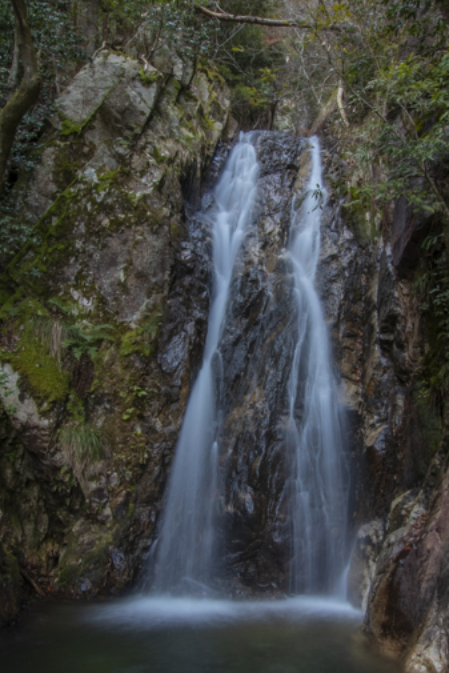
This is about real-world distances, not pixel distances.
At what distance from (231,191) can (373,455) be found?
6866mm

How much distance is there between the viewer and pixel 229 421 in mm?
9180

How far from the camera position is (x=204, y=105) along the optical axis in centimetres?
1317

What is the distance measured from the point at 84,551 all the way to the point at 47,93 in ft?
27.9

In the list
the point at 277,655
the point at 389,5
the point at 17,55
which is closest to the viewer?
the point at 277,655

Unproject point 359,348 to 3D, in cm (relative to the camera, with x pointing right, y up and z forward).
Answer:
(228, -23, 925)

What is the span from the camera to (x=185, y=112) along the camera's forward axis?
40.0 feet

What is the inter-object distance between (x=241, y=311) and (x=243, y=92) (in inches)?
370

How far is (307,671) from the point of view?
560cm

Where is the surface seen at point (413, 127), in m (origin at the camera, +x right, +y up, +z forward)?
(2.32, 2.52, 6.83)

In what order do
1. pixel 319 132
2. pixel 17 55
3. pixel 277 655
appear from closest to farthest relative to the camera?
pixel 277 655 < pixel 17 55 < pixel 319 132

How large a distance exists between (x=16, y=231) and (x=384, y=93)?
613 centimetres

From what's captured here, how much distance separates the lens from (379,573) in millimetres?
6458

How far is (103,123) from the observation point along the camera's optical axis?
1075 cm

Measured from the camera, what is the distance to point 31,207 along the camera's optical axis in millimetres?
10091

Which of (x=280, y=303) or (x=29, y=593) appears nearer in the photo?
(x=29, y=593)

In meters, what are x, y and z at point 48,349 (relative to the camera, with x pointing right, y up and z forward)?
(-2.67, -0.24, 8.88)

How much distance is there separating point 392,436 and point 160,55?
9.95m

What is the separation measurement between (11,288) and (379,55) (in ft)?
21.8

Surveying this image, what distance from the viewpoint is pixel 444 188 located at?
7.55 metres

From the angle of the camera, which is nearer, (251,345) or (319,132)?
(251,345)

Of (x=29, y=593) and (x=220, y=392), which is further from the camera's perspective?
(x=220, y=392)

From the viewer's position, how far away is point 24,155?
1029cm
